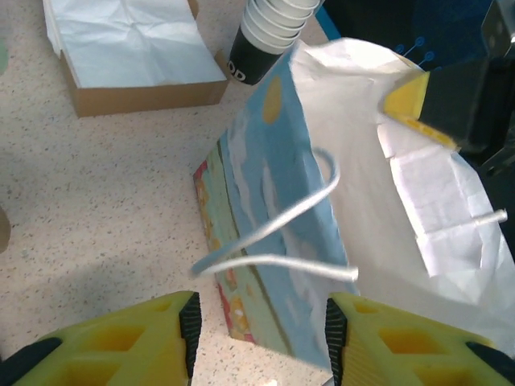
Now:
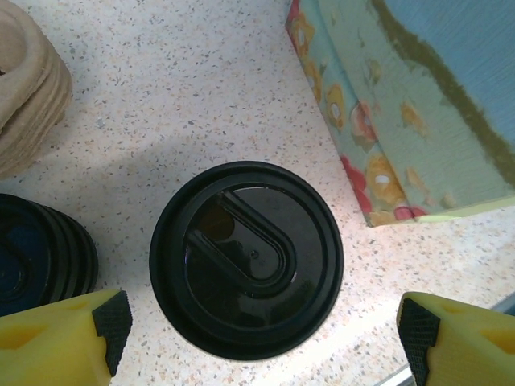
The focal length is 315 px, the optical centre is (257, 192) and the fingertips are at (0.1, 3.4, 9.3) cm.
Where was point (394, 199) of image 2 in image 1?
[244, 327]
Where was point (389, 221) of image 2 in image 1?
[242, 339]
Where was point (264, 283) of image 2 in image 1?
out of view
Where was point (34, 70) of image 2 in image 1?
out of view
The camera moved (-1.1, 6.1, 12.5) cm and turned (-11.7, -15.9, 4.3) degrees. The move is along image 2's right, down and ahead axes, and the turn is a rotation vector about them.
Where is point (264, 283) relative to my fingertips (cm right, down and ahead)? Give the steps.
Match in image 1: out of view, so can't triangulate
Estimated depth ≈ 13.1 cm
Right of the camera = (x − centre x) × depth / focal length = (264 − 257) × 13.1 / 315 = 0.3 cm
Down from the camera = (y − centre y) × depth / focal length = (283 − 192) × 13.1 / 315 = 3.8 cm
Offset = (right, down, depth) − fingertips = (0.3, 3.8, 13.1) − (0.1, 3.4, 9.3) = (0.2, 0.4, 3.8) cm
Would the fingertips close on that exact spot? no
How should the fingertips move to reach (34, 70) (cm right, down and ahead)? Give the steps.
Match in image 1: out of view, so can't triangulate
Estimated depth ≈ 17.4 cm
Right of the camera ≈ -12.5 cm
Down from the camera ≈ -6.9 cm
Offset = (right, down, depth) − fingertips = (-12.5, -6.9, 17.4) − (0.1, 3.4, 9.3) = (-12.6, -10.3, 8.1) cm
Would the fingertips close on that exact spot? no
